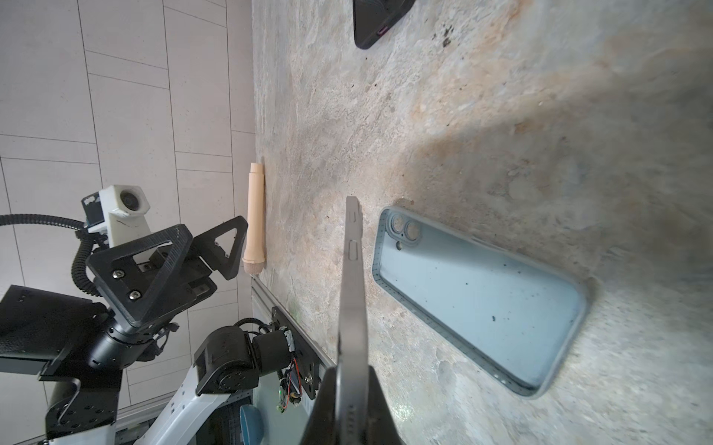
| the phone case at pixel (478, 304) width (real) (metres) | 0.076 |
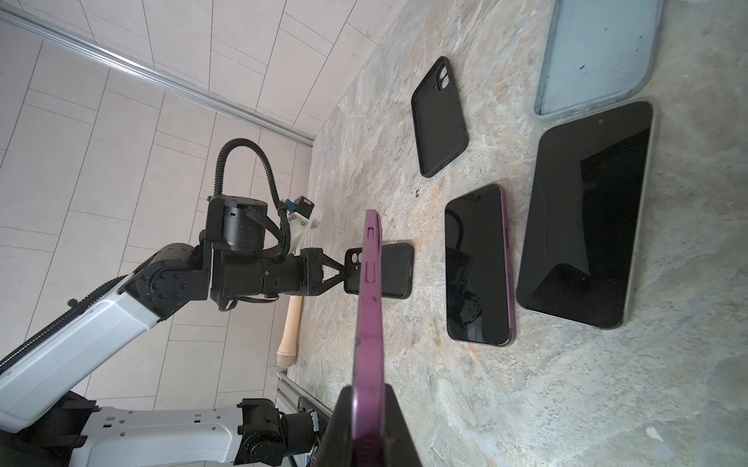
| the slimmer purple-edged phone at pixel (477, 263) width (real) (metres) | 0.069 |
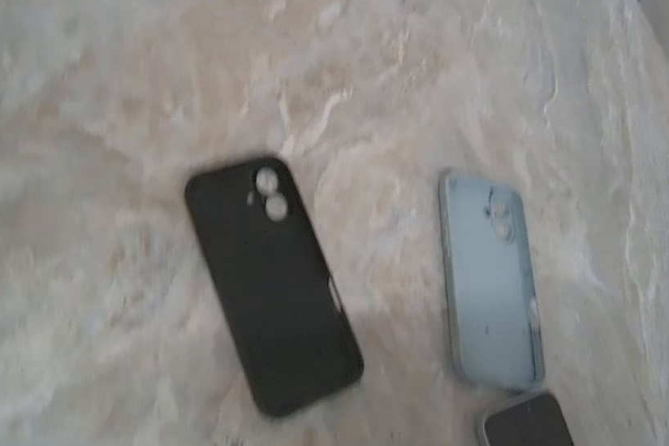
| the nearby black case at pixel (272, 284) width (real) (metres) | 0.076 |
